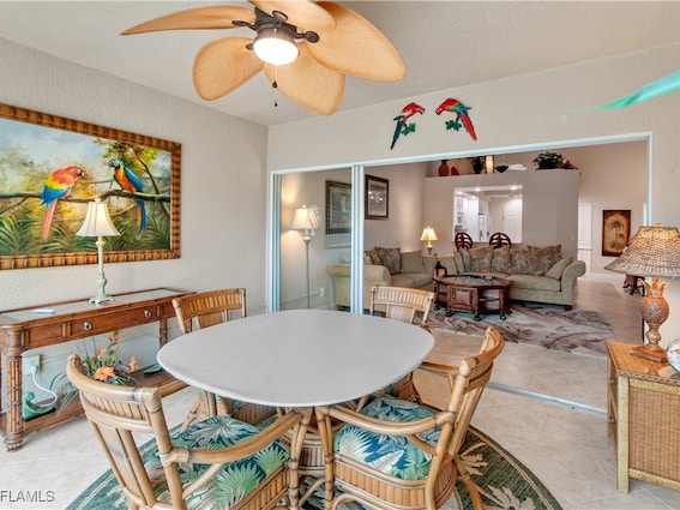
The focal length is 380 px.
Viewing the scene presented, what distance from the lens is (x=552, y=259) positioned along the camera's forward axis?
642cm

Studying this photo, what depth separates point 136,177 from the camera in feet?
10.7

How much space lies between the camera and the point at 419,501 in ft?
4.49

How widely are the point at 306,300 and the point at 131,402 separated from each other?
10.9 feet

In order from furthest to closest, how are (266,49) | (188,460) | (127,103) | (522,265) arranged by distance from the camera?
(522,265), (127,103), (266,49), (188,460)

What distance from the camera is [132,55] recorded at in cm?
275

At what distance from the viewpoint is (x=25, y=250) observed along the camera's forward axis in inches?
105

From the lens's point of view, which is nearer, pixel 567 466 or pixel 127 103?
pixel 567 466

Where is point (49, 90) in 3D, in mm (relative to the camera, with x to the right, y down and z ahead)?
(-2056, -1167, 2774)

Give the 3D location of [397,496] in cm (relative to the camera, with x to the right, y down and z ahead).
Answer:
(21, 88, 138)

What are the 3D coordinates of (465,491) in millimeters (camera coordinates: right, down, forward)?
(638, 1193, 1887)

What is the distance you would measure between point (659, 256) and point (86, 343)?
387 centimetres

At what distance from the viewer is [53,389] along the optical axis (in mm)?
2850

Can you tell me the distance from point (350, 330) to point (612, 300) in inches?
256

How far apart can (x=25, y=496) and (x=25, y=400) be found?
0.87 meters

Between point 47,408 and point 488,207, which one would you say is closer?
point 47,408

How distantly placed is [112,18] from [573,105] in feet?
10.1

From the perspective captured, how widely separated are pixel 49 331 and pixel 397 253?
467 cm

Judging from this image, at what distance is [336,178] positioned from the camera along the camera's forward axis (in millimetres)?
4063

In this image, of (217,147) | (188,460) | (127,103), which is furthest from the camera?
(217,147)

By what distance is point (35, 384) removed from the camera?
2769 mm

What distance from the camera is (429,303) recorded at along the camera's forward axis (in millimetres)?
2336

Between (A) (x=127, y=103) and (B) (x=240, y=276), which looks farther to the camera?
(B) (x=240, y=276)
